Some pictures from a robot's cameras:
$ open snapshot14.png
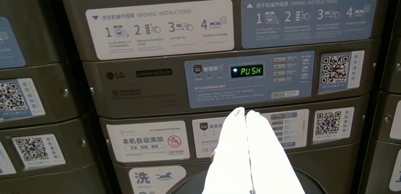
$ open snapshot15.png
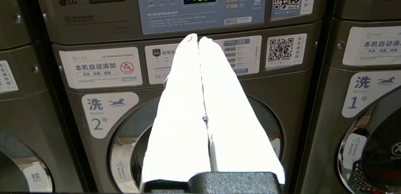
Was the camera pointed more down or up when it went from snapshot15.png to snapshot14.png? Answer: up
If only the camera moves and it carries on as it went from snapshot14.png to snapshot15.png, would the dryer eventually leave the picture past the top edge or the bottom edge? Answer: the top edge
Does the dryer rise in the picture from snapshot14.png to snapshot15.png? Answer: yes
